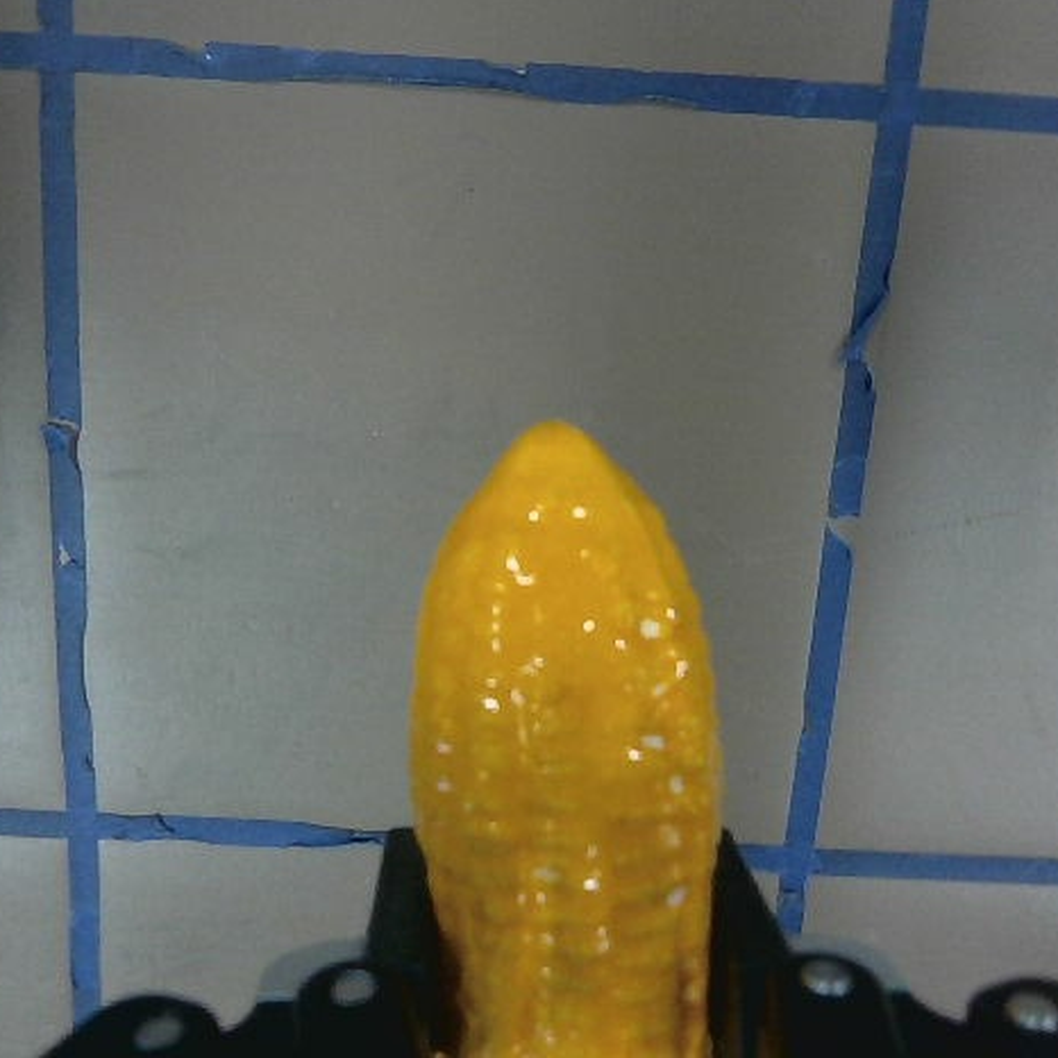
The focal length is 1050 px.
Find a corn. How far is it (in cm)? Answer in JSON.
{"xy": [568, 757], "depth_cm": 11.8}
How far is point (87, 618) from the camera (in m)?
0.328
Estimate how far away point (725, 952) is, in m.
0.128
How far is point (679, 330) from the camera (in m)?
0.308
